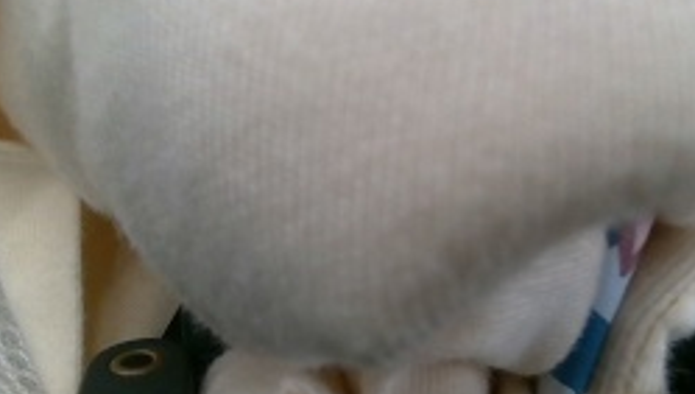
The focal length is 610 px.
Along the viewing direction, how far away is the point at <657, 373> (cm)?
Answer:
7.0 cm
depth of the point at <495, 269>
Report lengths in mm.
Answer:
56 mm
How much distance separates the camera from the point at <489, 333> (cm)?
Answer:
6.2 cm
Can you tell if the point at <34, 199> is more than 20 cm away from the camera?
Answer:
no
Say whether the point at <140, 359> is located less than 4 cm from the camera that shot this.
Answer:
no
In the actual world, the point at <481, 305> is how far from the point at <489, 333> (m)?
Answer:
0.004 m
